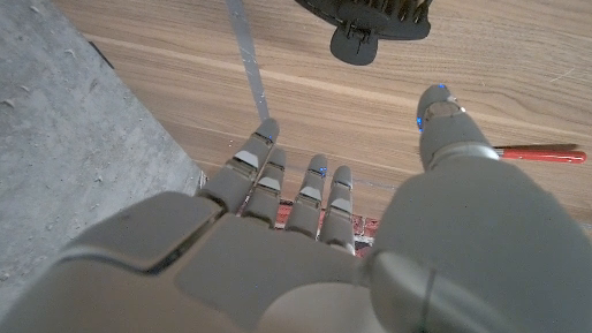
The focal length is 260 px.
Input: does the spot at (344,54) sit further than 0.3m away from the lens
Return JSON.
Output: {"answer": false}
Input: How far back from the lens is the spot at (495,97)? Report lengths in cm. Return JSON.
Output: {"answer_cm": 26.3}
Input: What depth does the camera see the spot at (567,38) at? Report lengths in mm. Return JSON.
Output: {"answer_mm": 195}
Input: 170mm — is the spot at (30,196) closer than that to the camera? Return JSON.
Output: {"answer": false}
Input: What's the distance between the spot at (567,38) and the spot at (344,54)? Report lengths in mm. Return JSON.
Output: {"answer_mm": 186}
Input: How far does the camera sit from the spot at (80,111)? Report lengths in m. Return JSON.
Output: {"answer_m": 0.366}
